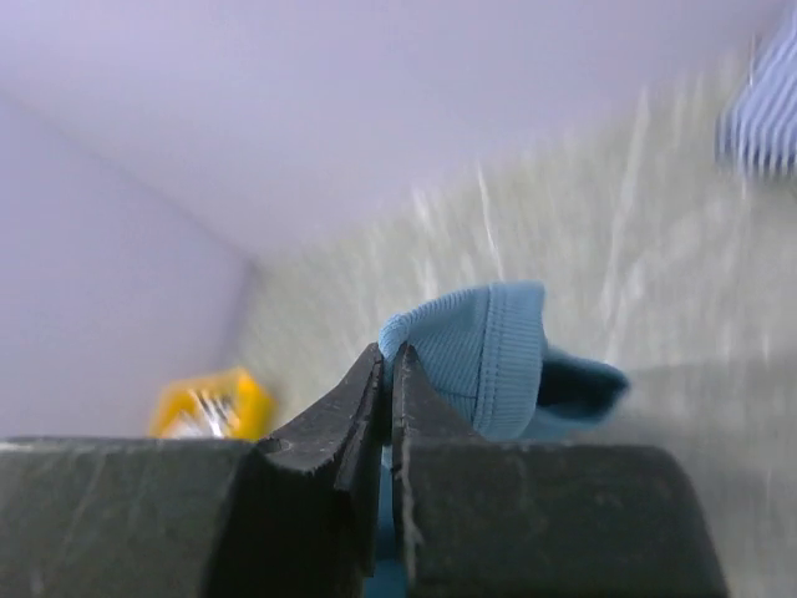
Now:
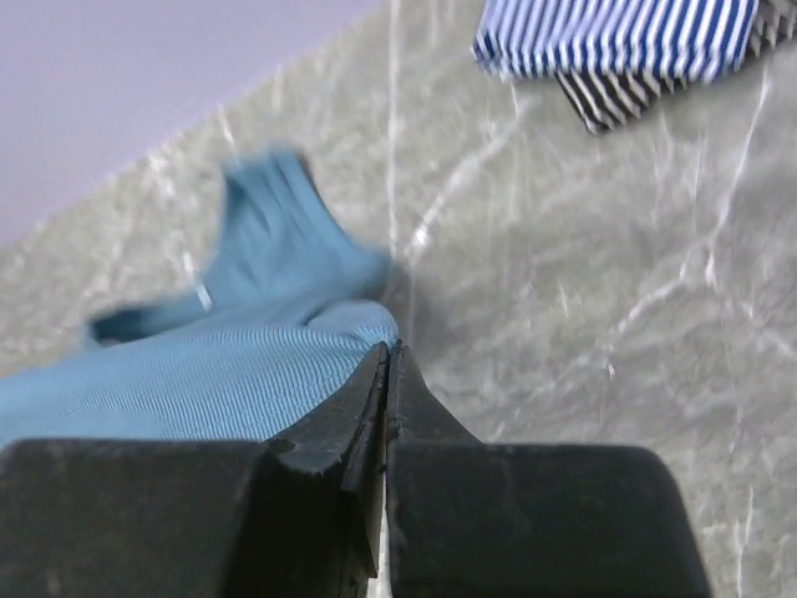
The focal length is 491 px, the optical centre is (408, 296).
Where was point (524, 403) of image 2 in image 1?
[709, 407]
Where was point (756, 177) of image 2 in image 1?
out of view
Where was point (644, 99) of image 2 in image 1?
out of view
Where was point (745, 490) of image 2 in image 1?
out of view
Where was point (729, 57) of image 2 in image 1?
out of view
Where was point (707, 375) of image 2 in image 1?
out of view
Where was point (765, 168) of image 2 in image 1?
out of view
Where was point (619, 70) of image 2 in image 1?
out of view
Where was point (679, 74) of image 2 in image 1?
out of view
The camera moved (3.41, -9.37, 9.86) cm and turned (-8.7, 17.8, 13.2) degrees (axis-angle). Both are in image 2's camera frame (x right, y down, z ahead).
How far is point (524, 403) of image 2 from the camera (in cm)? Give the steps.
In image 1: (709, 407)
Lens distortion: small
Corrected for the turn = (709, 407) rotated by (8.7, -17.8, -13.2) degrees = (533, 276)
Parallax in y = 276 - 403 = -127 px
Pixels from centre = 276 - 296 = -20 px
Depth = (focal length × move down - pixels from centre × move ahead) / parallax = (491 × (-9.37) - (-20) × 9.86) / (-127) = (-4600.67 - (-197.2)) / (-127) = -4403.47 / (-127) = 34.7 cm
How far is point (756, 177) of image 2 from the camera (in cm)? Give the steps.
In image 1: out of view, so can't triangulate
Depth ≈ 32.1 cm
